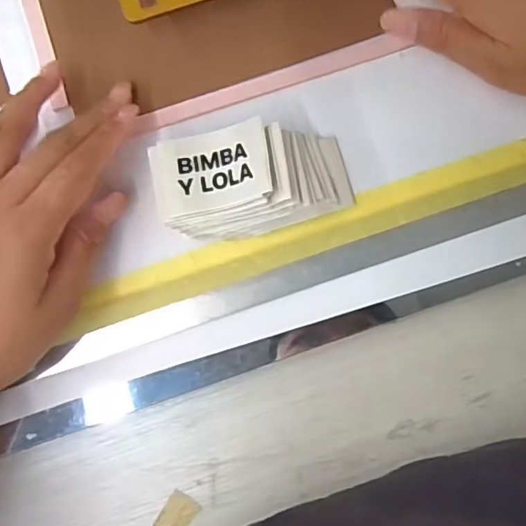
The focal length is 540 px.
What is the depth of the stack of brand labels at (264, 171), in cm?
28.4
